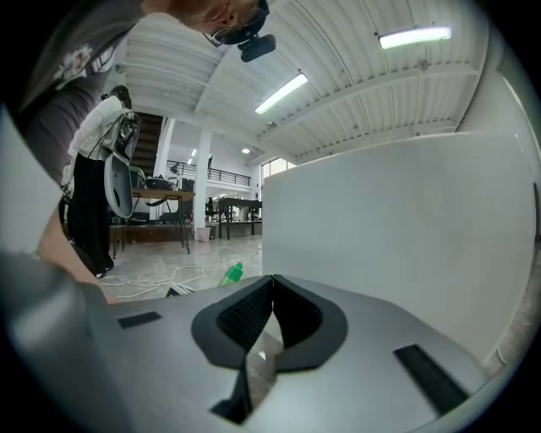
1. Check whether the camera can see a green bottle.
Yes
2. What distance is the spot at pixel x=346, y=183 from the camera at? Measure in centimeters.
Approx. 23.4 centimetres
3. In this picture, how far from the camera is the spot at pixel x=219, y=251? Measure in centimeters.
Approx. 164.6 centimetres
